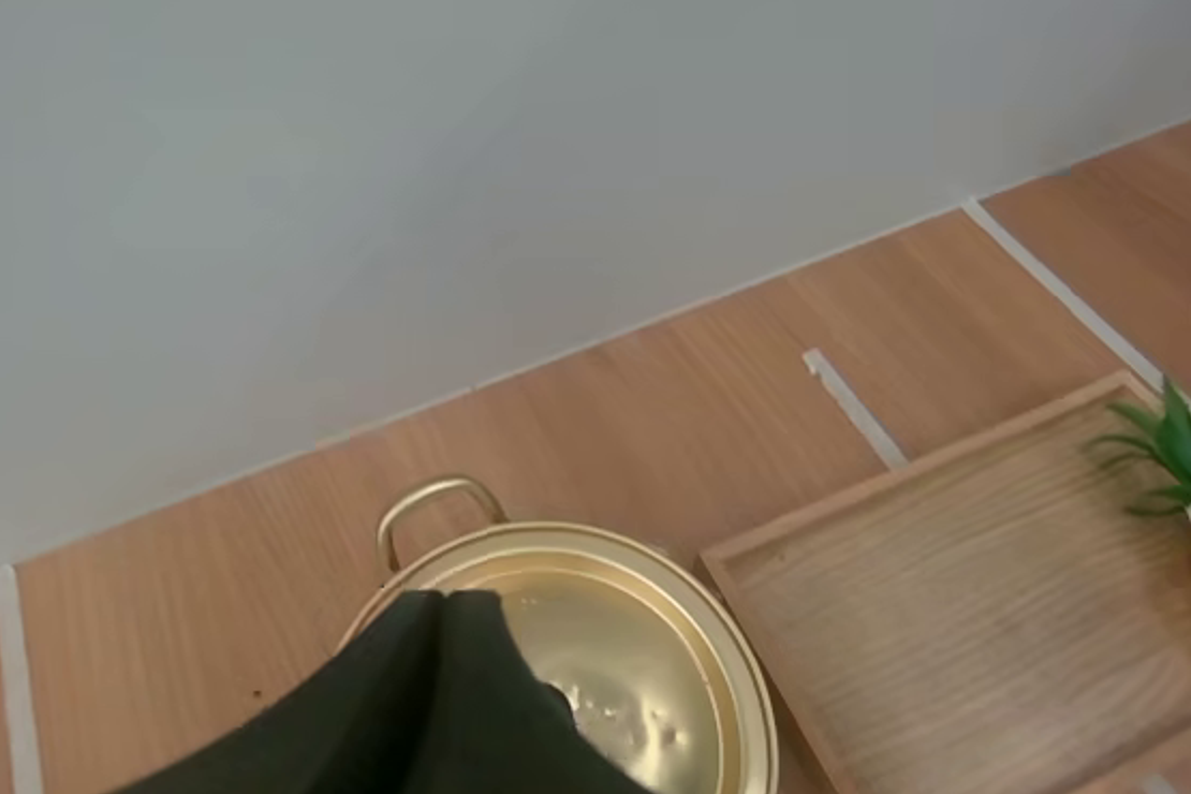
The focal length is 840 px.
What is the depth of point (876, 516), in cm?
41.8
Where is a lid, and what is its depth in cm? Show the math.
Pixel: (640, 662)
Edges: (376, 531), (777, 751)
Apparent span = √((777 - 376)² + (751 - 531)²) = 457 px
Actual span ≈ 17.3 cm
Distance from the camera = focal length · actual span / apparent span = 840 · 17.3 / 457 = 31.8 cm
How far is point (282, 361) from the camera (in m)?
0.39
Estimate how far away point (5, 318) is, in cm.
30.6
